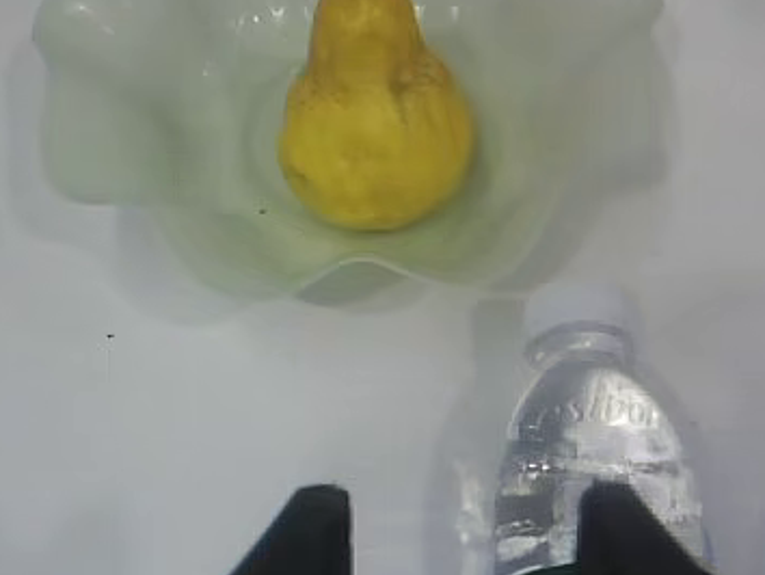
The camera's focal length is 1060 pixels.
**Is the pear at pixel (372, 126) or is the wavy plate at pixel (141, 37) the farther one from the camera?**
wavy plate

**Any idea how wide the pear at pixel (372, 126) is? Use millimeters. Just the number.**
59

